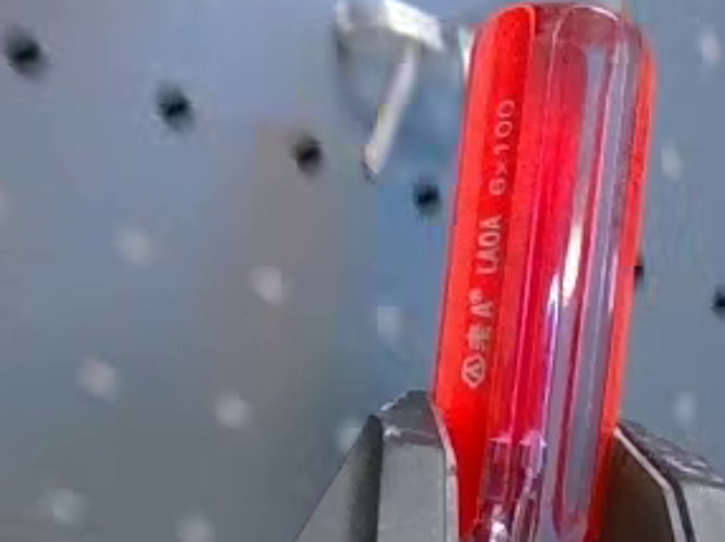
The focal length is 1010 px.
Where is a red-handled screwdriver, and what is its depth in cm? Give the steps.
Position in the image: (541, 312)
Opposite edges: (439, 356), (623, 377)
Apparent span = sqrt((623 - 439)**2 + (377 - 356)**2) = 185 px
True span ~ 3.3 cm
Distance from the camera = focal length * true span / apparent span = 1010 * 3.3 / 185 = 18.0 cm
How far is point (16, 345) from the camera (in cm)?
17.1
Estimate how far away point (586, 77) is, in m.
0.177
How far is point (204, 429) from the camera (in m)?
0.184
